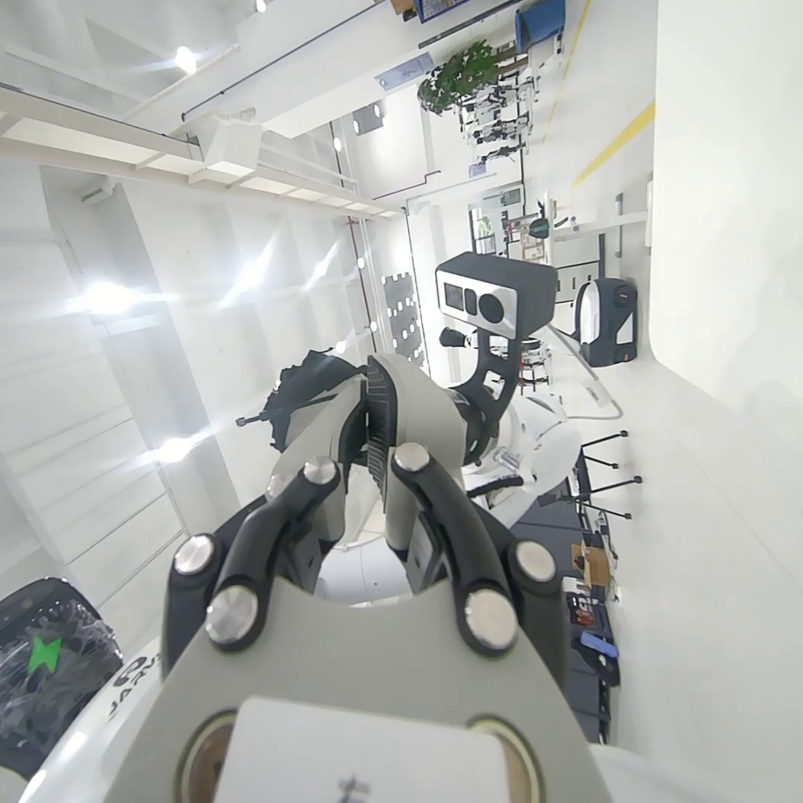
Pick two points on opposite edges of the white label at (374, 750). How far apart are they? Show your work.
Actual size ≈ 4.1 cm
Edges: (229, 750), (502, 750)
Size in pixels = 502 - 229 = 273 px
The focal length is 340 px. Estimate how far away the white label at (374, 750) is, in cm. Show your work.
Depth = focal length · actual size / size in pixels = 340 · 4.1 / 273 = 5.1 cm
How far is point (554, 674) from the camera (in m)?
0.064
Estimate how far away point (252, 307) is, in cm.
512.5
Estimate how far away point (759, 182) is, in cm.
28.2
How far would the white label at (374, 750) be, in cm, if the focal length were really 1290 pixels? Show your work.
Depth = focal length · actual size / size in pixels = 1290 · 4.1 / 273 = 19.4 cm
